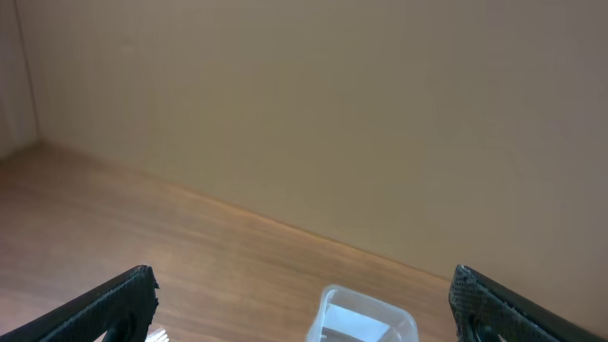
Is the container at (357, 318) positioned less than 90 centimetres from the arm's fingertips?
yes
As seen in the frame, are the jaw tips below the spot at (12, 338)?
no
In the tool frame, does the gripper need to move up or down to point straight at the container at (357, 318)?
down
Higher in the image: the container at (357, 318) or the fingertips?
the fingertips
